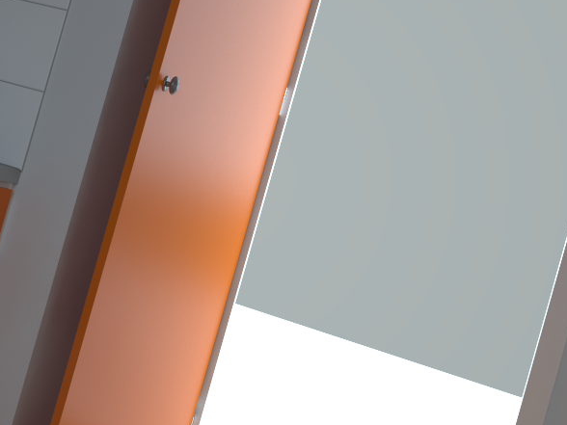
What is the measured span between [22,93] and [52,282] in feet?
1.38

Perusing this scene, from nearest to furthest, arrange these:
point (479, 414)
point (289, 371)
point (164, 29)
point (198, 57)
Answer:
point (164, 29), point (198, 57), point (289, 371), point (479, 414)

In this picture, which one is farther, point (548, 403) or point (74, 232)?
point (548, 403)

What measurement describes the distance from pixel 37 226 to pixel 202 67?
529 millimetres

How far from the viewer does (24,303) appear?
1.80 metres

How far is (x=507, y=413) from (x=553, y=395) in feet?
36.5

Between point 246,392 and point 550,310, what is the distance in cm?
704

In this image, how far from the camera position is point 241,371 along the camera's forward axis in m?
10.2

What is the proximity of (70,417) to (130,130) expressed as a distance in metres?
0.66

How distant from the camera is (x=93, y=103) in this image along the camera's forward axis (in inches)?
70.6

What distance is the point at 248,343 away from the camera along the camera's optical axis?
1226 centimetres

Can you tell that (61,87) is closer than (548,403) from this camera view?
Yes

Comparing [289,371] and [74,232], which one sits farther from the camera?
[289,371]

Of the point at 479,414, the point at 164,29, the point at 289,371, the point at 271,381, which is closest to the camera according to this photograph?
the point at 164,29

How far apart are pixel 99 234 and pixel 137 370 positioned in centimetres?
36

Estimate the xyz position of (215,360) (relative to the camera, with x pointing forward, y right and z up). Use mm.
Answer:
(2631, -209, -452)

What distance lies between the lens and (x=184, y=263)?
2192mm

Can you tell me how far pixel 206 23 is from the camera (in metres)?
1.91

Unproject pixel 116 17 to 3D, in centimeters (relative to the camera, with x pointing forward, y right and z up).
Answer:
(179, -36, 42)

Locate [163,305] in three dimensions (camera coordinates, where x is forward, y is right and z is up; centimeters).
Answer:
(213, -30, -23)

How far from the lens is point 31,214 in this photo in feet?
5.94

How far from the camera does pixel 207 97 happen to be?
2037mm

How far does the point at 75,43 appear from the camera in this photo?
5.93 ft
